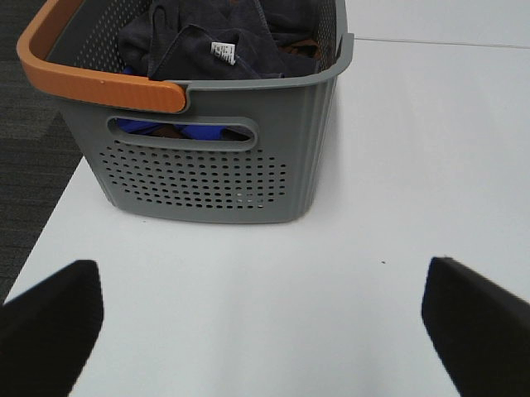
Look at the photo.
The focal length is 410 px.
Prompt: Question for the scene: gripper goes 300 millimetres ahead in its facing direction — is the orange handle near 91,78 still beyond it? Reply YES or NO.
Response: NO

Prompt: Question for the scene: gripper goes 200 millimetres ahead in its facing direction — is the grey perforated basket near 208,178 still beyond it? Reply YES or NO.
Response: YES

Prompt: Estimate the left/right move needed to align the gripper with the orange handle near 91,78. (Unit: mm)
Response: Left: 116 millimetres

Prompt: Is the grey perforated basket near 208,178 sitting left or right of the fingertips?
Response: Left

